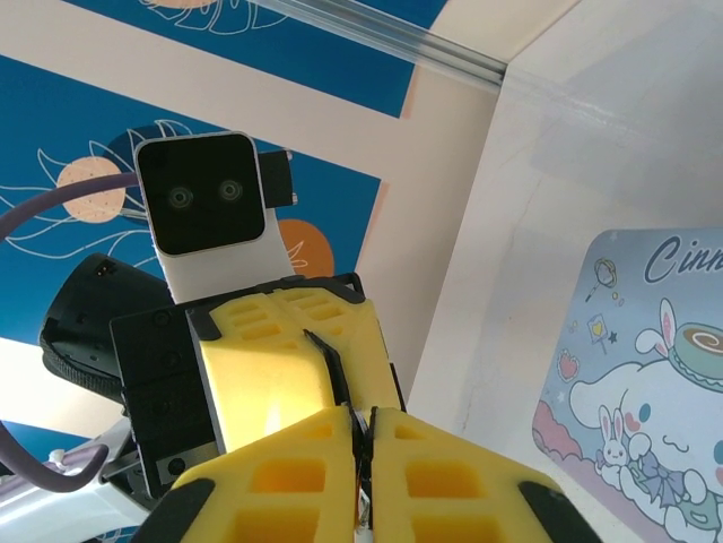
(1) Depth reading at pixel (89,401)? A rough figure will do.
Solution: 70 cm
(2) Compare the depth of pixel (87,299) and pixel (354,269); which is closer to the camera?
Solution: pixel (87,299)
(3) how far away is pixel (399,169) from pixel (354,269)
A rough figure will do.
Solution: 19 cm
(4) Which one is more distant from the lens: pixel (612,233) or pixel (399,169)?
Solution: pixel (399,169)
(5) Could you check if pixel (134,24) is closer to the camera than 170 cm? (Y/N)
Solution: Y
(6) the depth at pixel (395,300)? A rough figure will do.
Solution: 76 cm
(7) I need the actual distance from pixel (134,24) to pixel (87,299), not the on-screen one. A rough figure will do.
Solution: 65 cm
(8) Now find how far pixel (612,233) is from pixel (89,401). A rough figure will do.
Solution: 77 cm
